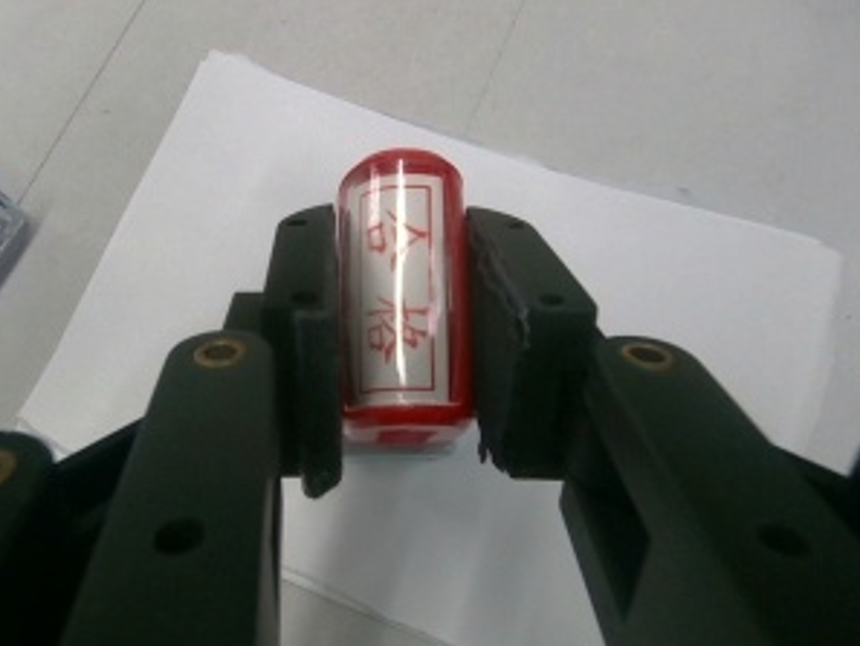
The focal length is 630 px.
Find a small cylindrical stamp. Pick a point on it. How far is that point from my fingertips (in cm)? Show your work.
Where the fingertips would meet: pixel (384, 294), depth: about 10.8 cm
Small cylindrical stamp: pixel (401, 302), depth: about 10.0 cm
Forward = object depth - fingertip depth = 10.0 - 10.8 = -0.8 cm
Right of the fingertips: about 0.2 cm
Down from the fingertips: about 0.2 cm
Straight-line distance = sqrt(forward^2 + right^2 + down^2) = sqrt((-0.8)^2 + 0.2^2 + 0.2^2) = 0.8 cm
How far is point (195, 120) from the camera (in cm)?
15.4
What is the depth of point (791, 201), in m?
0.149
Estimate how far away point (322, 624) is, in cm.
12.6
